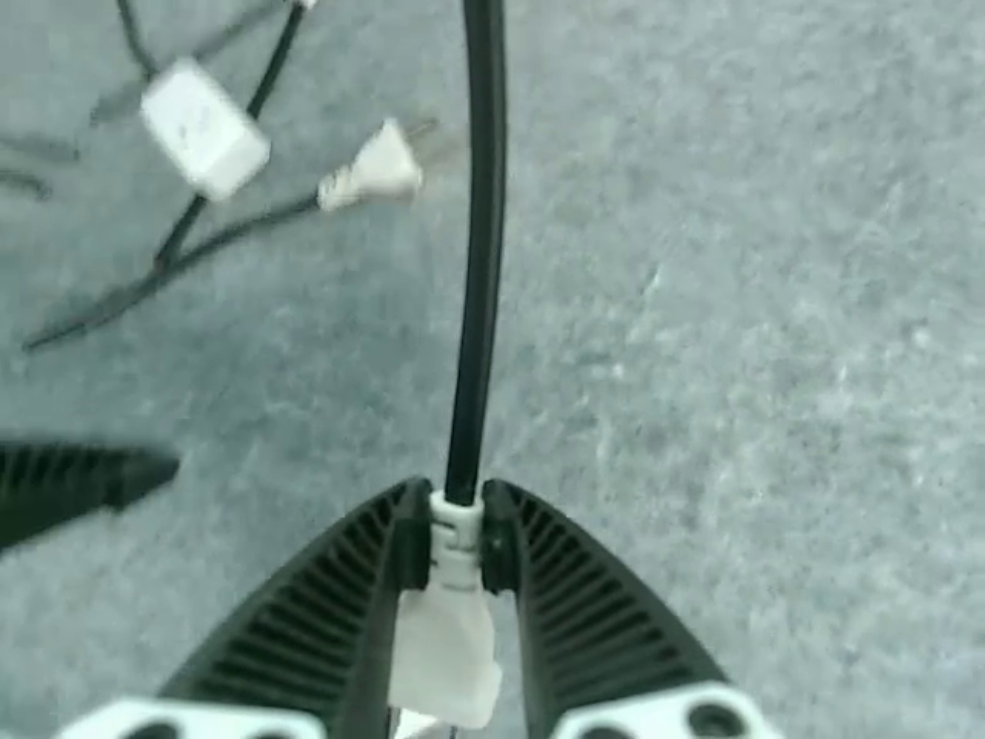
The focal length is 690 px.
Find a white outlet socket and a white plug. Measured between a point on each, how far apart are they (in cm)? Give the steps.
White outlet socket: at (203, 131), depth: about 25.7 cm
White plug: at (385, 170), depth: about 25.4 cm
Gap across the image: about 6.9 cm
Depth gap = 25.7 - 25.4 = 0.3 cm
Distance = sqrt(gap across the image^2 + depth gap^2) = sqrt(6.9^2 + 0.3^2) = 6.9 cm
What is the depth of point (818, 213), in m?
0.228
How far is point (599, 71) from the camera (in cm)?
25.6
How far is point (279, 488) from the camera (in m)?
0.244
